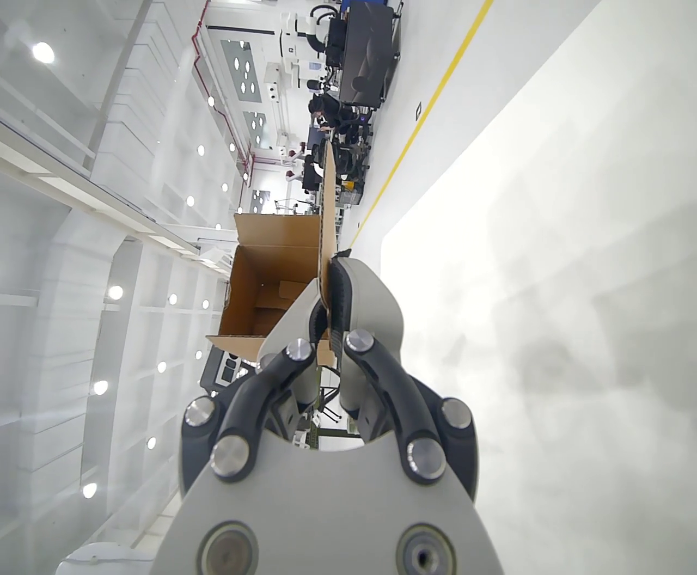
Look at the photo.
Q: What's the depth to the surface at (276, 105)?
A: 519 cm
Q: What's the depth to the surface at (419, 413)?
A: 6 cm
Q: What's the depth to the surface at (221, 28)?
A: 440 cm
